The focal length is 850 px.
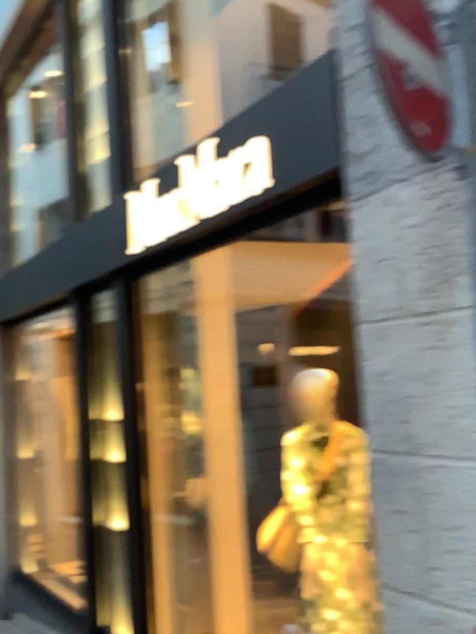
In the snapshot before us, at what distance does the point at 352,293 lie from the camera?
2.96 meters

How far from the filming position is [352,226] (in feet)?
9.70

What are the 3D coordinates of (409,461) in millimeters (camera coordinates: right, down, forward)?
(538, 453, 2730)

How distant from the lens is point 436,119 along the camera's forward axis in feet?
7.62

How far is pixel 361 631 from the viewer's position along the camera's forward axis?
297cm

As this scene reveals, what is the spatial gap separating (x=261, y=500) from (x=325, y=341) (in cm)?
101

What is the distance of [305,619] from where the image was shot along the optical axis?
431 centimetres

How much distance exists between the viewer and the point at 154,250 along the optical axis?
4.51 metres

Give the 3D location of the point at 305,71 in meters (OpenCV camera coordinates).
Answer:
(0.25, -0.91, 3.16)

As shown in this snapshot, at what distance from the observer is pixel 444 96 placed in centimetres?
247

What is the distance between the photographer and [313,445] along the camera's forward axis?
14.7ft

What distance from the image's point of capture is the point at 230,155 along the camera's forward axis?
12.3 ft

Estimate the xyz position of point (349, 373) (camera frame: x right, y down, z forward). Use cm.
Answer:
(55, 28, 429)

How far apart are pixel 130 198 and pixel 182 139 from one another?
1.48 ft
